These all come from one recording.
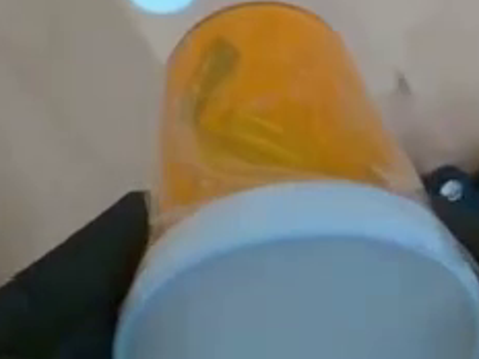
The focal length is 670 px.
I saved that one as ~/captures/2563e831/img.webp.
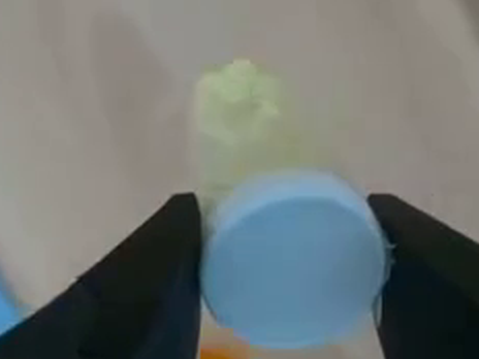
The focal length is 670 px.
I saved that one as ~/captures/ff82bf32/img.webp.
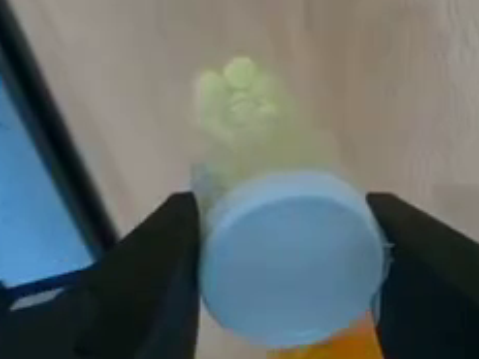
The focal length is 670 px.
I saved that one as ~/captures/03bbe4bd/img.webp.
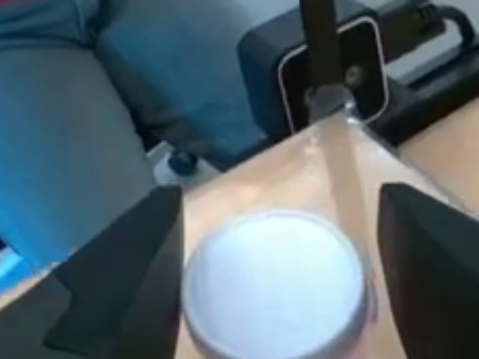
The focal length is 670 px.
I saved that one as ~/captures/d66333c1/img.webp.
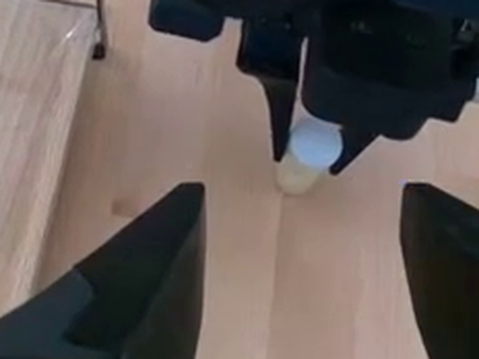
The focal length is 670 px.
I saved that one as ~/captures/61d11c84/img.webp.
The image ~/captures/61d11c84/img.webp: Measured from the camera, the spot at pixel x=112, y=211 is 14.8 inches away.
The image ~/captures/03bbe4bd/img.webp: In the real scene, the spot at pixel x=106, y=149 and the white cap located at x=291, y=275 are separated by 4.3 inches, point to point.
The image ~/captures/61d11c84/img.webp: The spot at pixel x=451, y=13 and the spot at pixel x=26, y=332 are 6.4 inches apart.
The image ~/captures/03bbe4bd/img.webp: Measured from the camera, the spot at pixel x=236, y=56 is 6.7 inches away.
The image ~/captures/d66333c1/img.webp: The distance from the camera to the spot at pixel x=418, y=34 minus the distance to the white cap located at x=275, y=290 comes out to 6.5 inches.
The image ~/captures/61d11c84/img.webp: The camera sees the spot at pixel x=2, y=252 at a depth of 12.5 inches.
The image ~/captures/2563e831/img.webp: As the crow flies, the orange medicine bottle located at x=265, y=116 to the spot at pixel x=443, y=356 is 1.4 inches.
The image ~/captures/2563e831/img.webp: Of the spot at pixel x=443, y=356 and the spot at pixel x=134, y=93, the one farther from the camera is the spot at pixel x=134, y=93.
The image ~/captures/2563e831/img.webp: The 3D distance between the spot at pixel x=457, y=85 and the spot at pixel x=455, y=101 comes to 0.3 inches.
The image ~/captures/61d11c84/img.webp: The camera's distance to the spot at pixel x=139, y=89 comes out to 15.8 inches.
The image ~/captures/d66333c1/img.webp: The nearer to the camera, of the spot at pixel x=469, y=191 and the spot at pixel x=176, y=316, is the spot at pixel x=176, y=316.
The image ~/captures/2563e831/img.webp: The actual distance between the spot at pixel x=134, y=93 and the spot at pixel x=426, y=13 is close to 5.0 inches.
